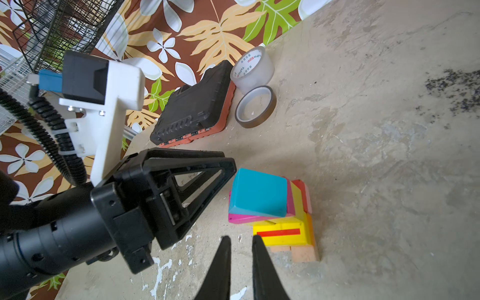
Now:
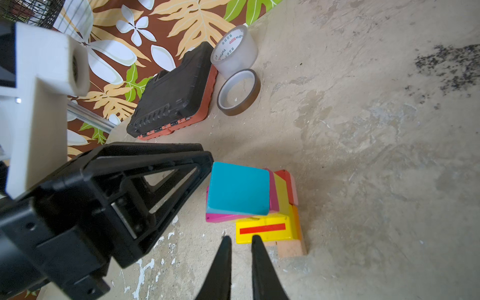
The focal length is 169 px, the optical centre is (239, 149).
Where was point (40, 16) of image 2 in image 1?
[88, 40]
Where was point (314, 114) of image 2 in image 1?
[327, 129]
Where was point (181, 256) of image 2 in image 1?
[198, 257]
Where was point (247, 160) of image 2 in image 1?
[263, 170]
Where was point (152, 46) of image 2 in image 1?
[176, 63]
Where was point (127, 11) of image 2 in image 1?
[158, 33]
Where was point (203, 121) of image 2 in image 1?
[221, 132]
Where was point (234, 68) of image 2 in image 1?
[252, 85]
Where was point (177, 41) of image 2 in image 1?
[199, 59]
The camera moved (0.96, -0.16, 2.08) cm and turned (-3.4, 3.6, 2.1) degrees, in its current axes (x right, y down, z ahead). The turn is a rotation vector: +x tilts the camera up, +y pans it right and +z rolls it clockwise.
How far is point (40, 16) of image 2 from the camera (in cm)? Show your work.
Match in image 1: (88, 40)
Lens distortion: small, but non-square pixels can throw off triangulation
Depth by eye ≈ 33.4 cm
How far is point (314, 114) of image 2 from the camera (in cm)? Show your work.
Match in image 1: (327, 129)
Lens distortion: small
Without the rotation = (327, 129) rotated by (3.4, -3.6, -2.1) degrees = (314, 117)
Parallax in y = 117 − 114 = 3 px, too small to triangulate
Depth by eye ≈ 22.4 cm
